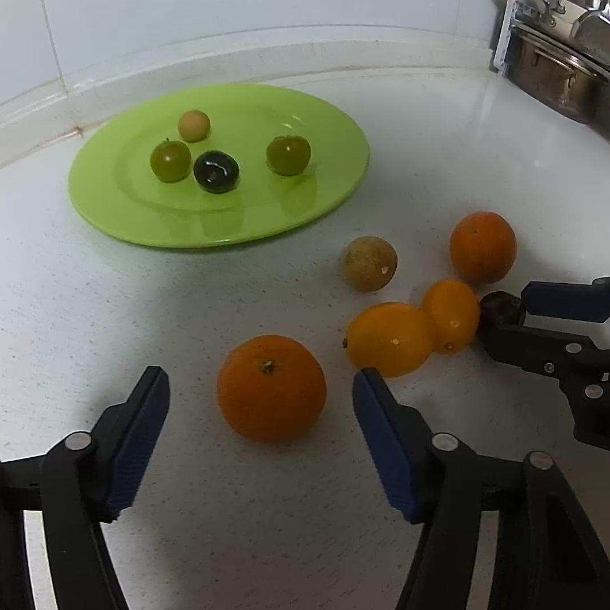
the orange at <270, 386> grasp width:
0.04 m
nearer the camera, the orange at <270, 386> or the rack at <505, 36>:
the orange
